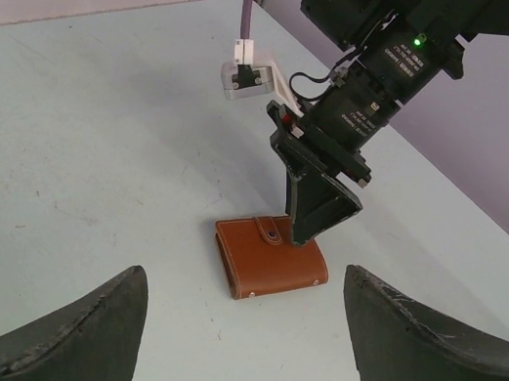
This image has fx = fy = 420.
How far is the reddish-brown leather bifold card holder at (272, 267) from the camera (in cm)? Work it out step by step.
True size ≈ 7.7 cm
Edges: (265, 217), (277, 292)
Size in pixels = sqrt((277 - 265)^2 + (292 - 217)^2) = 76 px
Distance from the camera = focal length * true size / size in pixels = 420 * 7.7 / 76 = 42.6 cm
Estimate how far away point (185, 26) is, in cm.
60.6
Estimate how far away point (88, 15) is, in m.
0.53
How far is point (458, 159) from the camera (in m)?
0.70
